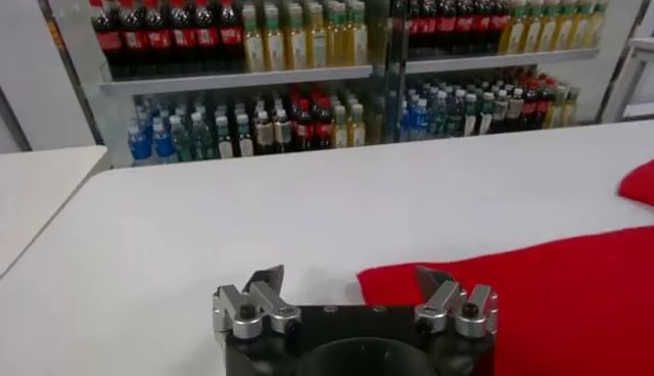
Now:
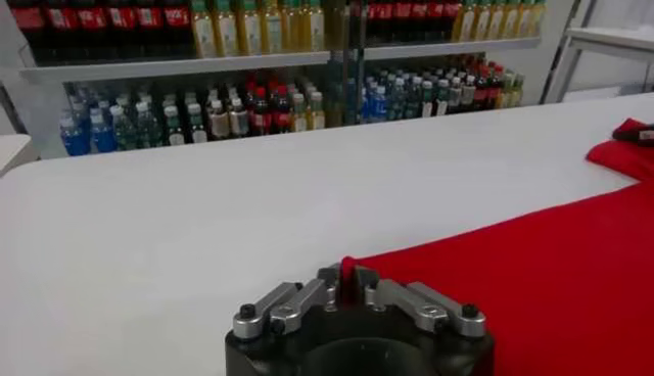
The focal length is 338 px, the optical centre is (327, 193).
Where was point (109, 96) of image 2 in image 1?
[170, 106]
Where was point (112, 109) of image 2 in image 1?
[171, 119]
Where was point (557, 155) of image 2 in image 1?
[583, 181]
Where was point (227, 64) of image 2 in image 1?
[274, 78]
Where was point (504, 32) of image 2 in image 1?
[557, 43]
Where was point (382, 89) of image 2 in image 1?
[424, 102]
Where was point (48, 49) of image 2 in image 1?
[123, 66]
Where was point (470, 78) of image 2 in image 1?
[518, 91]
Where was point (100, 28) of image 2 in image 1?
[165, 47]
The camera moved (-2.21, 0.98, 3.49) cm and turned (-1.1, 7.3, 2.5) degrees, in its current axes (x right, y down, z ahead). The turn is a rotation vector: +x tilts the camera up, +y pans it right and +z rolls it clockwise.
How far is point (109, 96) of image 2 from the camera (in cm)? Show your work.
Match in image 1: (170, 106)
Lens distortion: small
Without the rotation = (170, 106) rotated by (1.1, -7.3, -2.5) degrees = (109, 101)
Parallax in y = 101 - 96 = 5 px, too small to triangulate
Depth by eye ~ 116.8 cm
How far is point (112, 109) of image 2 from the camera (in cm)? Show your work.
Match in image 1: (171, 119)
Lens distortion: small
Without the rotation = (171, 119) rotated by (1.1, -7.3, -2.5) degrees = (111, 115)
Parallax in y = 115 - 109 = 6 px, too small to triangulate
Depth by eye ~ 103.1 cm
